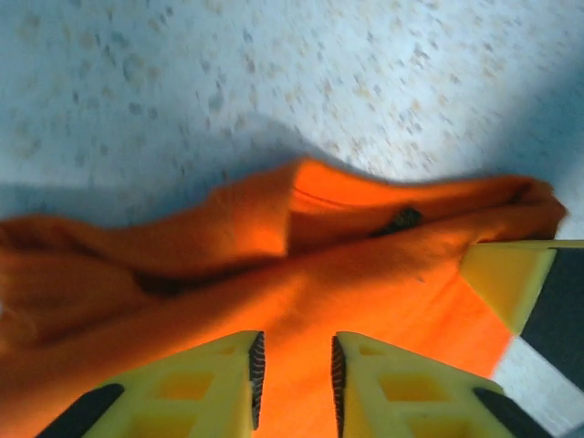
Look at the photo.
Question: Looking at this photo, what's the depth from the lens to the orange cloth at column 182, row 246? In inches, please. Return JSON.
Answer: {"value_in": 4}

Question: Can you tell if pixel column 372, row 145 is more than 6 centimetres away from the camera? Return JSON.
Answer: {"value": true}

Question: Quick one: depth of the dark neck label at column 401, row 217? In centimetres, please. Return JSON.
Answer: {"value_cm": 15}

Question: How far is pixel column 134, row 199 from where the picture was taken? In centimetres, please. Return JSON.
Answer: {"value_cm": 11}

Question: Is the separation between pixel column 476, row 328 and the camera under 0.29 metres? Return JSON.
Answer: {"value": true}

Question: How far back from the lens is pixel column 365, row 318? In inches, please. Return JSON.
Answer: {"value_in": 5}

